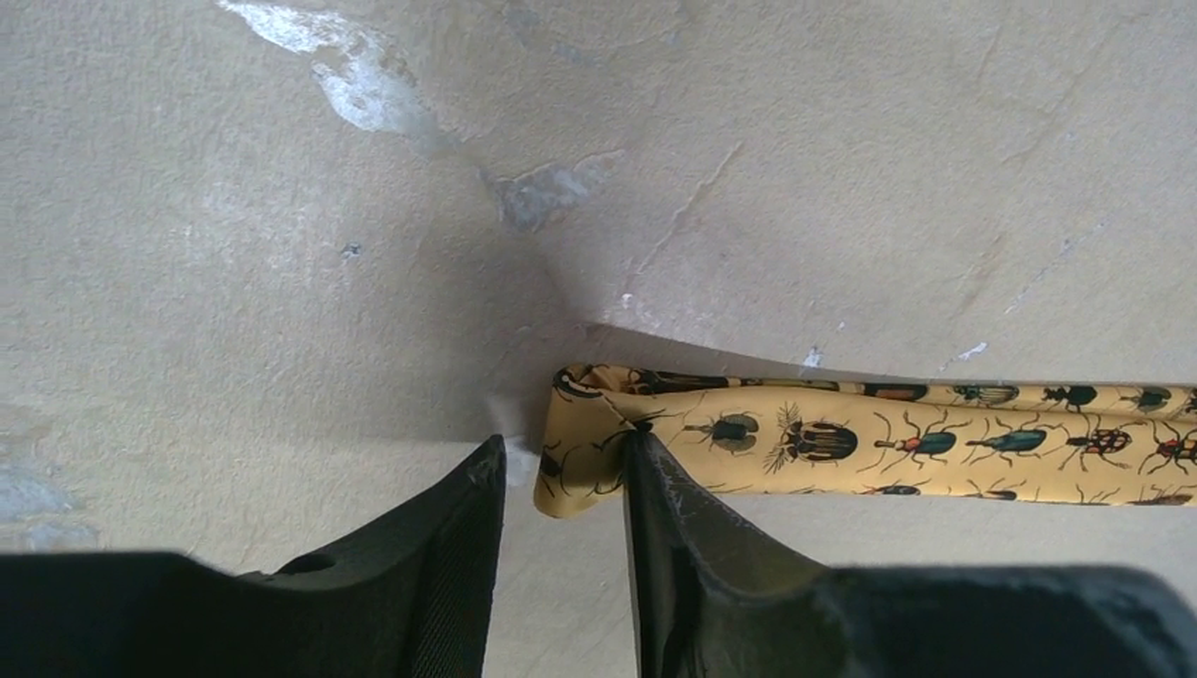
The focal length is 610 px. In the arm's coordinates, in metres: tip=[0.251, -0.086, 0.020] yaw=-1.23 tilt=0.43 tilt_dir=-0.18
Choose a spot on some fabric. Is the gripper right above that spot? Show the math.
Fabric: pixel (767, 437)
Where the gripper would land: (573, 440)
Offset right in the picture ≈ 0.053 m
Offset up in the picture ≈ -0.008 m
Picture right, in the arm's axes = (cos(yaw), sin(yaw)) = (cos(-1.23), sin(-1.23)) = (0.334, -0.942)
Picture up, in the arm's axes = (-sin(yaw), cos(yaw)) = (0.942, 0.334)
Move = offset right * picture right + offset up * picture up = 0.053 * (0.334, -0.942) + (-0.008) * (0.942, 0.334) = (0.010, -0.053) m
Target = tip + move = (0.251, -0.086) + (0.010, -0.053) = (0.261, -0.139) m
Length of the move = sqrt(0.010^2 + (-0.053)^2) = 0.054 m
Lined up (within 0.02 m)? 0.054 >= 0.02, so no
